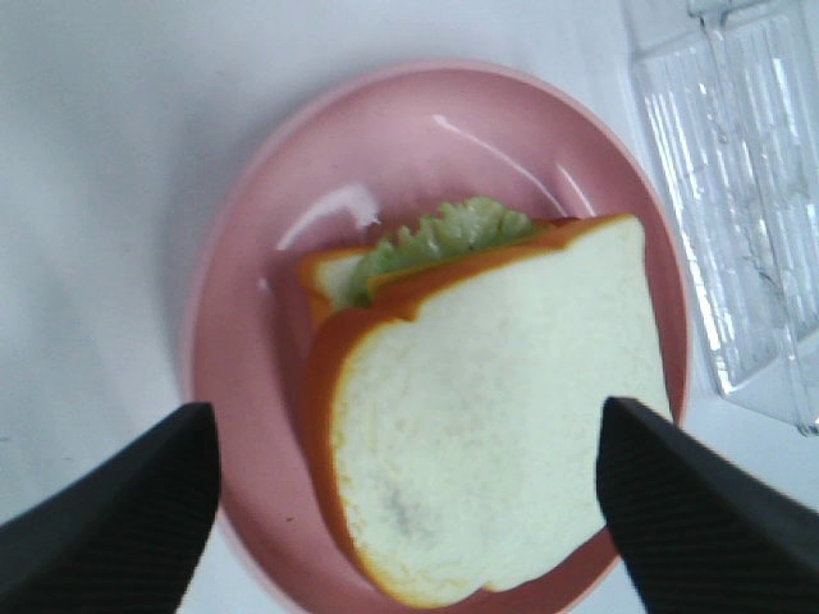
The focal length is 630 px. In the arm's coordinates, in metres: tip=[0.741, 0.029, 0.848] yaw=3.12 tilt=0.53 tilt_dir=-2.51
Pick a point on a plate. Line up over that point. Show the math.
Plate: at (411, 137)
Going straight down, the gripper lands at: (266, 354)
Error right in the image ~ 0.052 m
Error up in the image ~ 0.078 m
Image right, in the arm's axes = (cos(yaw), sin(yaw)) = (cos(3.12), sin(3.12)) = (-1.000, 0.022)
Image up, in the arm's axes = (-sin(yaw), cos(yaw)) = (-0.022, -1.000)
Move = error right * image right + error up * image up = 0.052 * (-1.000, 0.022) + 0.078 * (-0.022, -1.000) = (-0.054, -0.077) m
New position = tip + move = (0.741, 0.029) + (-0.054, -0.077) = (0.687, -0.048) m
Distance to move = sqrt((-0.054)**2 + (-0.077)**2) = 0.094 m
Lined up before the move (within 0.02 m)? 0.094 >= 0.02, so no
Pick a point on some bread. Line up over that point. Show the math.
Bread: at (456, 393)
Going straight down, the gripper lands at: (266, 354)
Error right in the image ~ 0.047 m
Error up in the image ~ -0.007 m
Image right, in the arm's axes = (cos(yaw), sin(yaw)) = (cos(3.12), sin(3.12)) = (-1.000, 0.022)
Image up, in the arm's axes = (-sin(yaw), cos(yaw)) = (-0.022, -1.000)
Move = error right * image right + error up * image up = 0.047 * (-1.000, 0.022) + (-0.007) * (-0.022, -1.000) = (-0.047, 0.008) m
New position = tip + move = (0.741, 0.029) + (-0.047, 0.008) = (0.694, 0.037) m
Distance to move = sqrt((-0.047)**2 + 0.008**2) = 0.048 m
Lined up before the move (within 0.02 m)? 0.048 >= 0.02, so no
